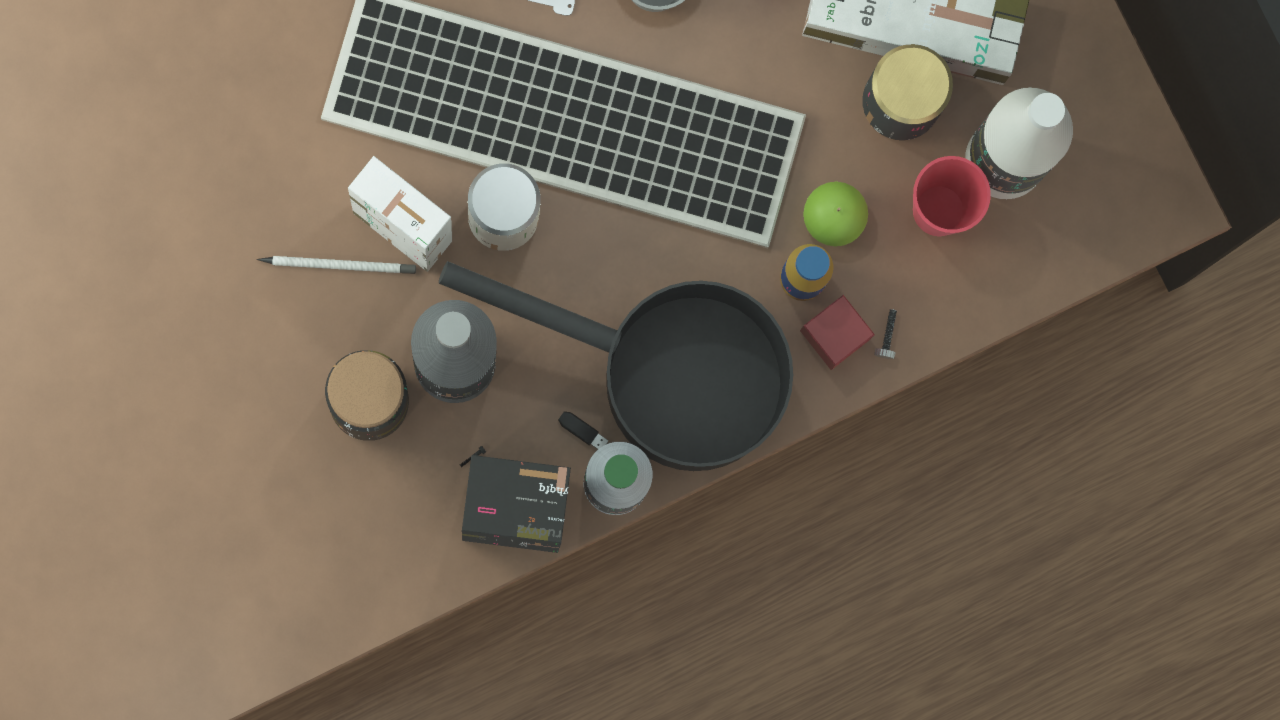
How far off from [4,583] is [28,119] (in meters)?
0.432

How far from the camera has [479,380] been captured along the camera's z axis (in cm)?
386.7

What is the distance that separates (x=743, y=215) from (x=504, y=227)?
9.76 inches

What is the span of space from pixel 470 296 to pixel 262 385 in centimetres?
23.3

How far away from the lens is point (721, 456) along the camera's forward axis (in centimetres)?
401.3

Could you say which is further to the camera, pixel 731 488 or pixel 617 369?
pixel 731 488

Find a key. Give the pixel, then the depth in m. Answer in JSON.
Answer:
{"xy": [558, 5], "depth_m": 4.048}

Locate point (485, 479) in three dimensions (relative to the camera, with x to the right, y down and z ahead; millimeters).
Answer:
(-137, 106, 3840)

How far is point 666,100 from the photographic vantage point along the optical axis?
4.030 meters

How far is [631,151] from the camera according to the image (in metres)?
4.024

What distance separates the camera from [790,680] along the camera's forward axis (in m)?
4.624

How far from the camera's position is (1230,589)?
4.651 metres

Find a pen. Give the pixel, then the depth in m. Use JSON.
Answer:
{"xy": [340, 264], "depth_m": 4.012}

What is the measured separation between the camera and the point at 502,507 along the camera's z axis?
3.838m

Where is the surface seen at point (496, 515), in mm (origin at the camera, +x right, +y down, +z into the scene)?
(-127, 138, 3837)

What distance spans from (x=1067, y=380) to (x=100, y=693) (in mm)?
1216

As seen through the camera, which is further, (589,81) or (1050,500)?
(1050,500)

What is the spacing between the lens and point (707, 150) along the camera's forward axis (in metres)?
4.027
